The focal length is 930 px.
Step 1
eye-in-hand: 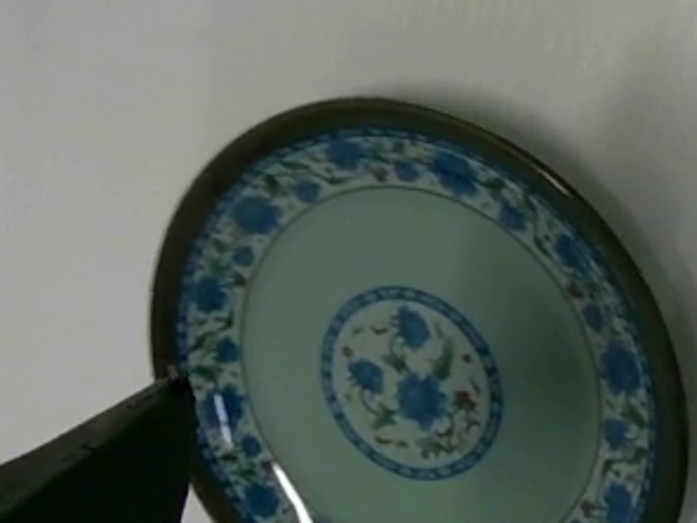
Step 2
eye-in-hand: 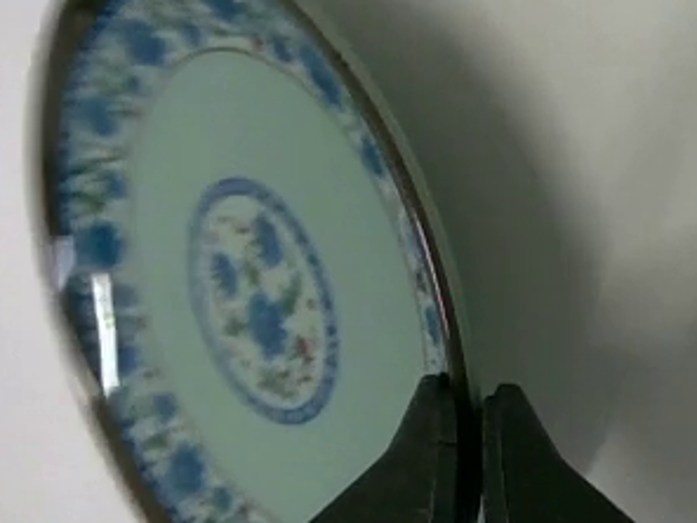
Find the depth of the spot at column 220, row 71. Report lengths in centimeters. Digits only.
18.1
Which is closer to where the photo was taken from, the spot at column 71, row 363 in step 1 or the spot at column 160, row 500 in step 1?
spot at column 160, row 500 in step 1
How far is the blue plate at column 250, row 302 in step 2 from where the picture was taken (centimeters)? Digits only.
20.0
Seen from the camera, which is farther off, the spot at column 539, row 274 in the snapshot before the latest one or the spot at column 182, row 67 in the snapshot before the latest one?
spot at column 182, row 67 in the snapshot before the latest one
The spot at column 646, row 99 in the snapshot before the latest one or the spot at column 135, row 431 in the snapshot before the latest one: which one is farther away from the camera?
spot at column 646, row 99 in the snapshot before the latest one
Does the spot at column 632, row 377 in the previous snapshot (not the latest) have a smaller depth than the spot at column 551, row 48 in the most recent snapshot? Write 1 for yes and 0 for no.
0
